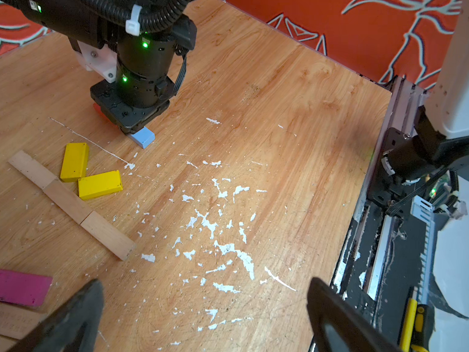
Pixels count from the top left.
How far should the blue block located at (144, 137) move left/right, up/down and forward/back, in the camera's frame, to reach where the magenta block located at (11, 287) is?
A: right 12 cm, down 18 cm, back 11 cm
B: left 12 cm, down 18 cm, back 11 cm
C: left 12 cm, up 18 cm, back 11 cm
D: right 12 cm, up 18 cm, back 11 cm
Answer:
B
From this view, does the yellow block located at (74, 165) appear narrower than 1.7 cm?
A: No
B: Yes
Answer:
A
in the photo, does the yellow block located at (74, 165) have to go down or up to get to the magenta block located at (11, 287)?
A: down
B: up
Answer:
A
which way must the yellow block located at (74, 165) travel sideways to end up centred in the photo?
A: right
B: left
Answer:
A
